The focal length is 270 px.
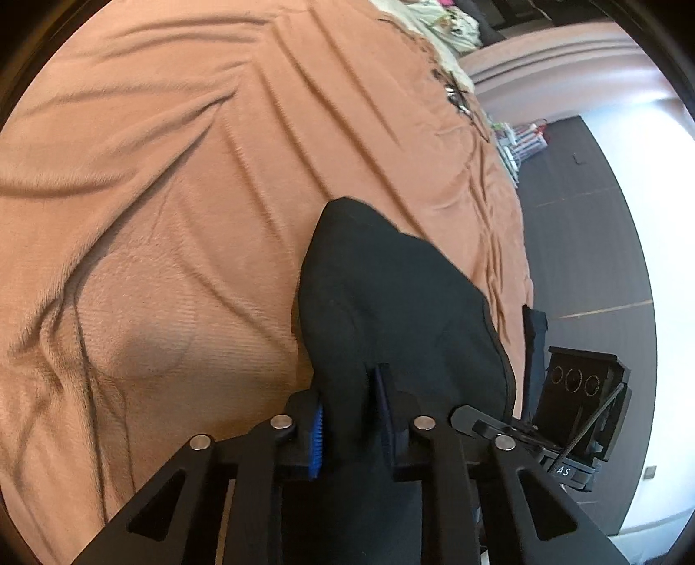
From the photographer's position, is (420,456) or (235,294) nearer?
(420,456)

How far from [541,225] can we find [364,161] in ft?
4.995

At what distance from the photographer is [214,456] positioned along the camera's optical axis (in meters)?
0.060

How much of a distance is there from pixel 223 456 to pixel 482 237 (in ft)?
1.285

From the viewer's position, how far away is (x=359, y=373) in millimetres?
110

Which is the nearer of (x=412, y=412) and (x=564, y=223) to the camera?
(x=412, y=412)

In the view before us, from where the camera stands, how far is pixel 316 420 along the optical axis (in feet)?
0.269

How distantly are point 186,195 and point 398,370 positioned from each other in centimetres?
13.0

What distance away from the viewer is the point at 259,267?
0.368 ft

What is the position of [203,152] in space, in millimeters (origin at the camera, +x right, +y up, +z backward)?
(-68, 69, -97)

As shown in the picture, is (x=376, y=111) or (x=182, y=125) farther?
(x=376, y=111)

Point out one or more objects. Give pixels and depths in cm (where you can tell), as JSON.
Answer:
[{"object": "black pants", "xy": [391, 304]}, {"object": "tan blanket", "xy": [173, 173], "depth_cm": 8.7}, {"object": "dark floor", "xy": [586, 239]}]

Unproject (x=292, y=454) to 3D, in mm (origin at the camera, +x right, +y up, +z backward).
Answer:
(-16, -44, -66)

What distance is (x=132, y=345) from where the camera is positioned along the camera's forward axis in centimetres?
7.0

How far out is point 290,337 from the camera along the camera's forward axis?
120mm

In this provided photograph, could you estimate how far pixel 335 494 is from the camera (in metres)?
0.096

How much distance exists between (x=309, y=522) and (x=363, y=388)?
0.071m

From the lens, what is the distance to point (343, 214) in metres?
0.139
